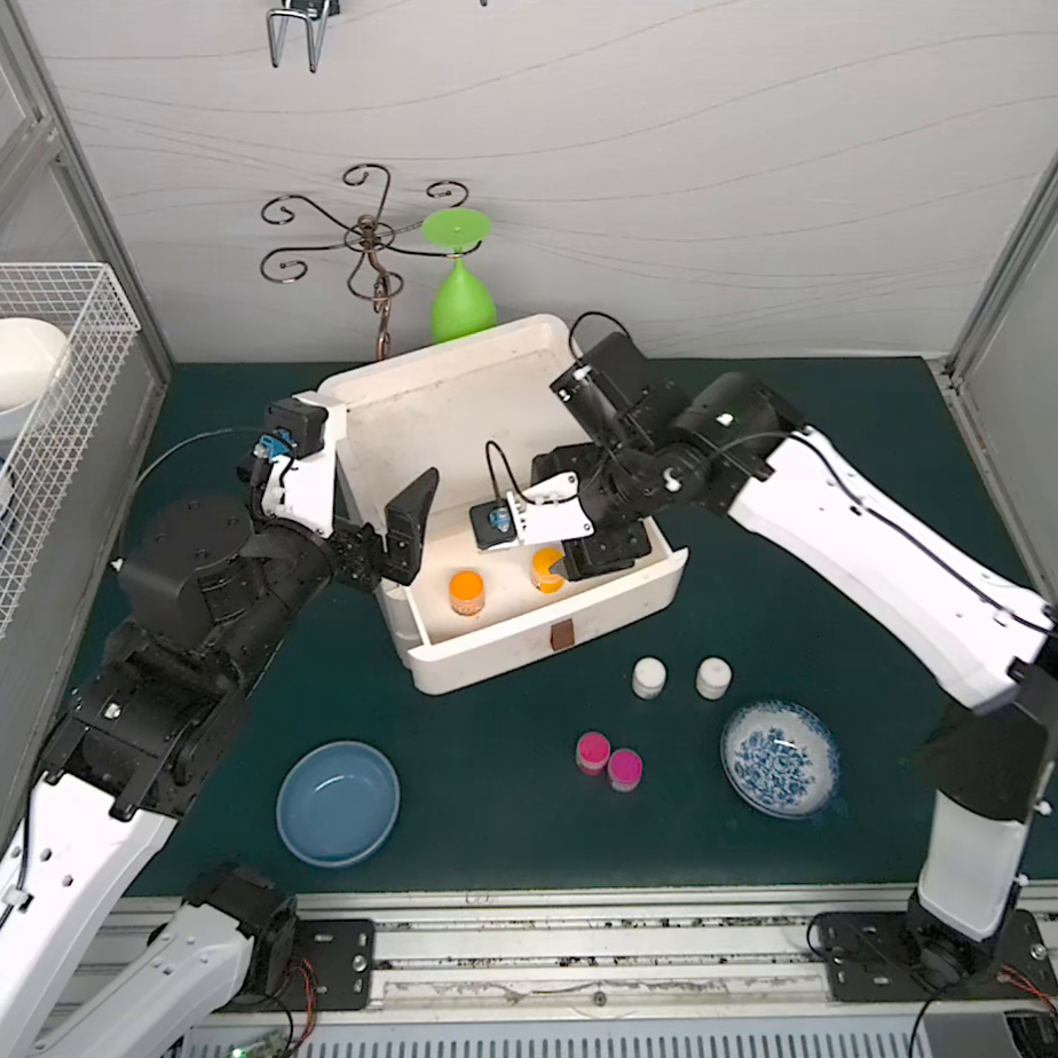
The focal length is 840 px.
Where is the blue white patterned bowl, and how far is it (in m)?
(782, 763), 0.860 m
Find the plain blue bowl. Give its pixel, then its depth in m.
(342, 798), 0.806 m
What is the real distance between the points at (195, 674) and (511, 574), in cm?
37.6
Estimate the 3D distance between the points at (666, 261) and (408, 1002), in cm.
90.8
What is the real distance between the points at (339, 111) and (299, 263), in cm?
20.4
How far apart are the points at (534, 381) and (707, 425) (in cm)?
38.7
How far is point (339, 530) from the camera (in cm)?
55.8
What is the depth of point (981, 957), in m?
0.641
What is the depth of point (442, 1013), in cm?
73.0
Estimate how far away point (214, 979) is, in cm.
60.1
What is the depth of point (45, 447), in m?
0.667
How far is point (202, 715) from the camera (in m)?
0.470
